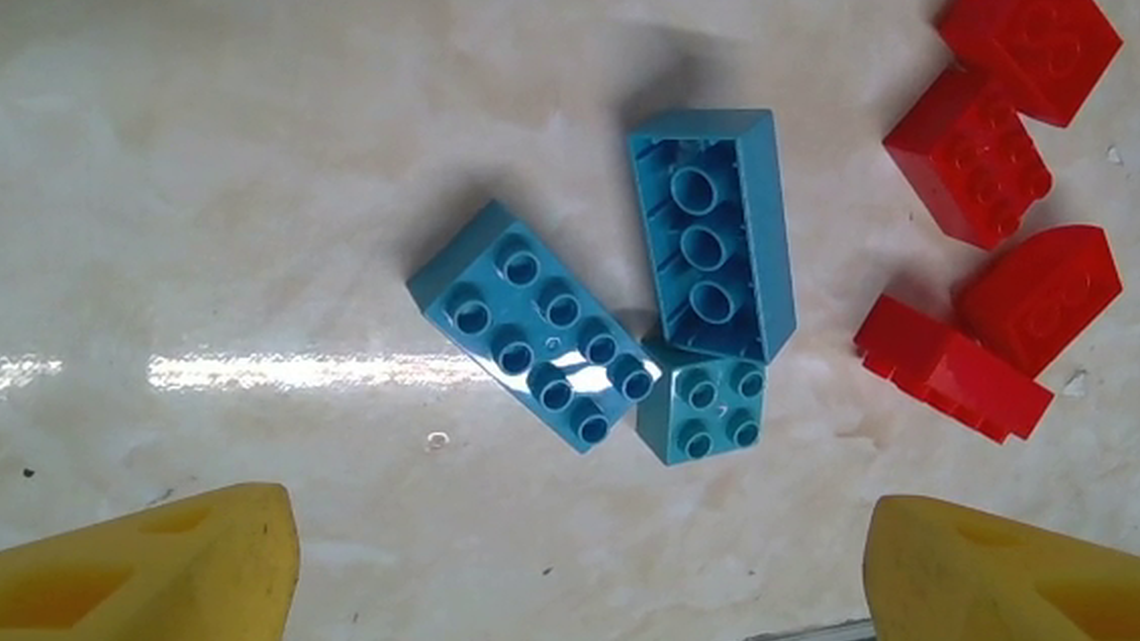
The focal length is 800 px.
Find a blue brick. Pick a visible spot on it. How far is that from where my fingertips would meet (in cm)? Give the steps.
Where the fingertips would meet: at (583, 529), depth ≈ 9.4 cm
Blue brick: at (494, 292), depth ≈ 18.7 cm
Forward = object depth − fingertip depth = 18.7 − 9.4 = 9.3 cm
Right of the fingertips ≈ -2.0 cm
Down from the fingertips ≈ -2.2 cm
Total distance = √(forward² + right² + down²) = √(9.3² + (-2.0)² + (-2.2)²) = 9.8 cm
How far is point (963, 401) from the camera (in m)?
0.250
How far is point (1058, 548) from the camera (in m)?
0.075
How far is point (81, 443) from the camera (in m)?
0.180
